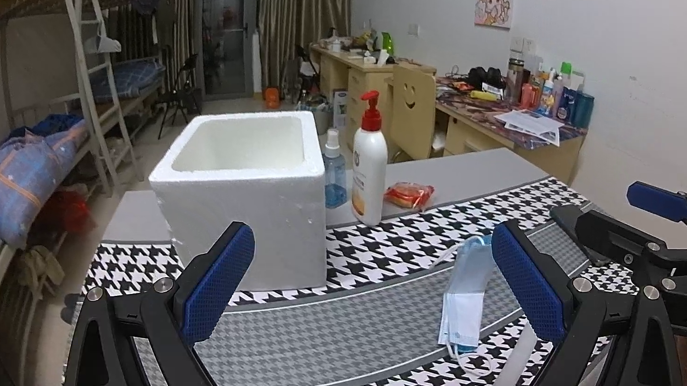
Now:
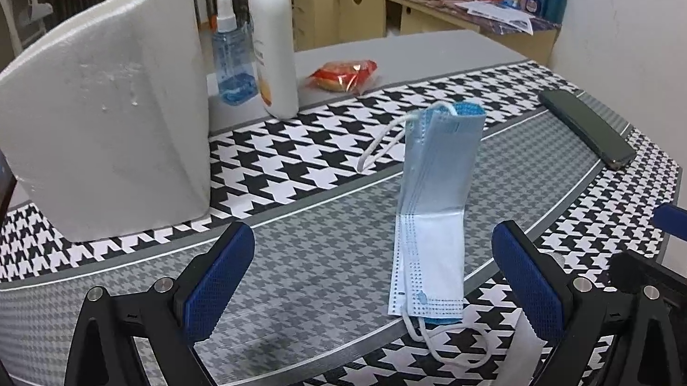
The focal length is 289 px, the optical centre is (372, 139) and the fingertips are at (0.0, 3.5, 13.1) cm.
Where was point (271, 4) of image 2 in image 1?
[376, 153]
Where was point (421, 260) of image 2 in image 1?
[458, 318]
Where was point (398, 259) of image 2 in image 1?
[444, 316]
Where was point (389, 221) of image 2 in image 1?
[440, 296]
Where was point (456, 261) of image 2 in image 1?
[477, 320]
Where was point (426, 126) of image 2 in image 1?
[468, 249]
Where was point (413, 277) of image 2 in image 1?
[453, 325]
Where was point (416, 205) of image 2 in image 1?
[457, 289]
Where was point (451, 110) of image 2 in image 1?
[482, 242]
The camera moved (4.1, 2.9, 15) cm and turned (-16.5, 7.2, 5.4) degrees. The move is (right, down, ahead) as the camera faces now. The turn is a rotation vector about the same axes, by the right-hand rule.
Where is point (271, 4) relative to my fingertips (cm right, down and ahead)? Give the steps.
Same point in image 1: (376, 153)
Lens distortion: too large to triangulate
Depth by eye: about 22.0 cm
Right of the camera: about -8.7 cm
Down from the camera: about -11.7 cm
From the fingertips = (right, down, depth) - fingertips = (-8.7, -11.7, 22.0) - (0.0, 3.5, 13.1) = (-8.7, -15.2, 8.9) cm
Is that point where the fingertips would close? no
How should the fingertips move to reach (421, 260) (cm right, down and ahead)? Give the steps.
Same point in image 1: (458, 318)
Lens distortion: too large to triangulate
Depth by eye: about 16.2 cm
Right of the camera: about 3.0 cm
Down from the camera: about 7.4 cm
From the fingertips = (right, down, depth) - fingertips = (3.0, 7.4, 16.2) - (0.0, 3.5, 13.1) = (3.0, 3.9, 3.1) cm
Is that point where the fingertips would close? no
